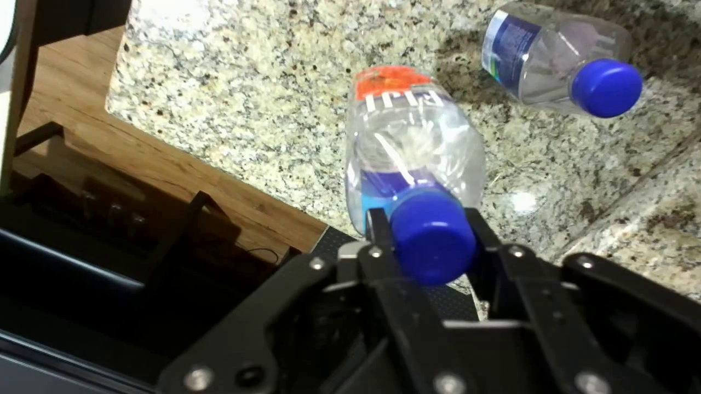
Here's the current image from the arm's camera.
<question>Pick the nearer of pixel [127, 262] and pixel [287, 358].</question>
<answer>pixel [287, 358]</answer>
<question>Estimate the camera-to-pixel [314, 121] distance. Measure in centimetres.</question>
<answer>42.8 centimeters</answer>
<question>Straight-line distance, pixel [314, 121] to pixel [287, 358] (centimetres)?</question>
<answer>35.0 centimeters</answer>
